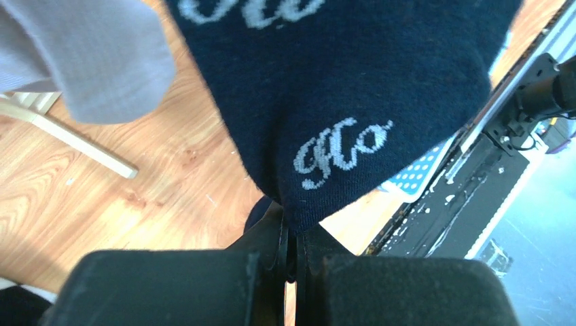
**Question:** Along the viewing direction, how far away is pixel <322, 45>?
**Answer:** Depth: 7cm.

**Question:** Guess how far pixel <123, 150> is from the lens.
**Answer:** The depth is 38cm.

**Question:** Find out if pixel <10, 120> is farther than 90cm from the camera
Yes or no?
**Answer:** No

